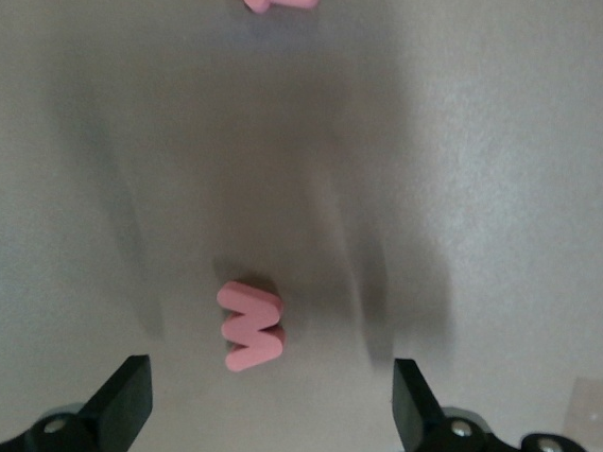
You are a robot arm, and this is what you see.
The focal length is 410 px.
- distance from camera to the spot at (78, 290): 17.5 cm
- the spot at (546, 212) depth from viewpoint: 14.3 cm
- the spot at (470, 334) distance to camera: 15.8 cm
